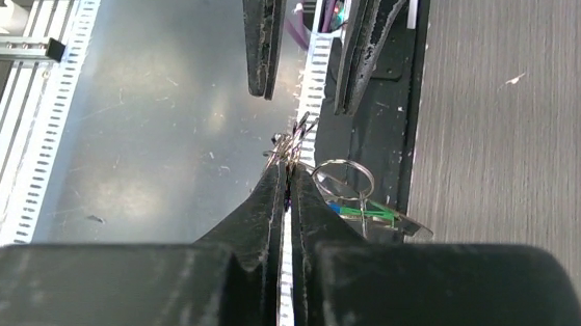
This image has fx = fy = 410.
1. Is the metal sheet at (165, 140) at a distance of less than 1000 millimetres from the tips of the gripper fingers? Yes or no?
yes
